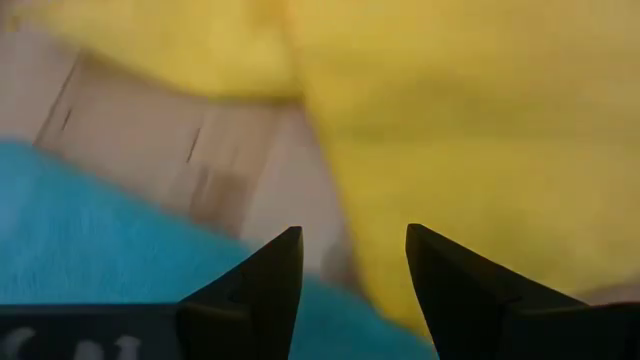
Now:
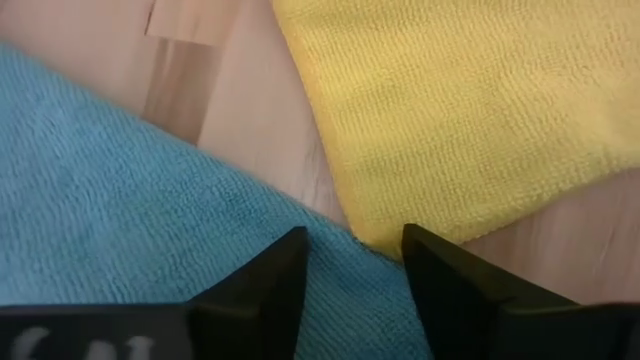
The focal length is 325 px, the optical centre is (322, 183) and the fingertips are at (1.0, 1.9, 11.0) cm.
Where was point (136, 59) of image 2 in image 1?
[178, 183]
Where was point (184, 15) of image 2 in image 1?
[224, 149]
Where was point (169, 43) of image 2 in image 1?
[209, 172]
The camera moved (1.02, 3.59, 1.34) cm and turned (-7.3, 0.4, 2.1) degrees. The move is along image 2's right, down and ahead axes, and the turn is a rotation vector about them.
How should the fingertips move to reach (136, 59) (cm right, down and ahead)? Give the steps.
Same point in image 1: (178, 183)
Lens distortion: small
Without the rotation = (178, 183) rotated by (7.3, -0.4, -2.1) degrees = (174, 147)
Shift in y = 147 - 59 = 88 px
Pixels from centre = 147 - 183 = -36 px
Depth = (focal length · move down - pixels from centre · move ahead) / shift = (325 · 3.59 - (-36) · 1.34) / 88 = (1166.75 - (-48.24)) / 88 = 1214.99 / 88 = 13.8 cm
Right of the camera ≈ -8.0 cm
Down from the camera ≈ -5.4 cm
From the fingertips = (right, down, depth) - fingertips = (-8.0, -5.4, 13.8) - (1.0, 1.9, 11.0) = (-9.0, -7.3, 2.8) cm
Is that point where the fingertips would close? no
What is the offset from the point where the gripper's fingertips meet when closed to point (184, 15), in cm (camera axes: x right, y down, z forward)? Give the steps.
Same point in image 1: (224, 149)
Lens distortion: small
Without the rotation = (224, 149) rotated by (7.3, -0.4, -2.1) degrees = (217, 110)
Shift in y = 110 - 15 = 95 px
Pixels from centre = 110 - 183 = -73 px
Depth = (focal length · move down - pixels from centre · move ahead) / shift = (325 · 3.59 - (-73) · 1.34) / 95 = (1166.75 - (-97.82)) / 95 = 1264.57 / 95 = 13.3 cm
Right of the camera = (x - centre x) · depth / focal length = (184 - 322) · 13.3 / 325 = -5.6 cm
Down from the camera = (y - centre y) · depth / focal length = (15 - 183) · 13.3 / 325 = -6.9 cm
From the fingertips = (right, down, depth) - fingertips = (-5.6, -6.9, 13.3) - (1.0, 1.9, 11.0) = (-6.6, -8.8, 2.3) cm
Is that point where the fingertips would close? no
